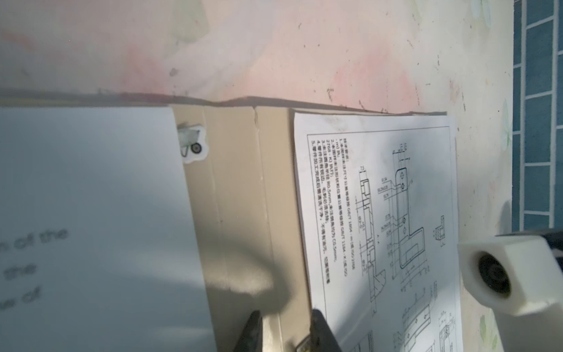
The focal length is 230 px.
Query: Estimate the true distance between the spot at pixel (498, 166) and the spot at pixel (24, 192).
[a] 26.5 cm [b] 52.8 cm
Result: [b] 52.8 cm
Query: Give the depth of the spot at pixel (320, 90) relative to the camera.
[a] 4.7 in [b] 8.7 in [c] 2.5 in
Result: [a] 4.7 in
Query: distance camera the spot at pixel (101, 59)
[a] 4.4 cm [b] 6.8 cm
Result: [b] 6.8 cm
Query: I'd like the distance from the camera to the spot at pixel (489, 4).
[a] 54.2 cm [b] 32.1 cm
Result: [b] 32.1 cm
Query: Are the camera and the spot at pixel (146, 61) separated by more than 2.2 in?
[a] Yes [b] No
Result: [a] Yes
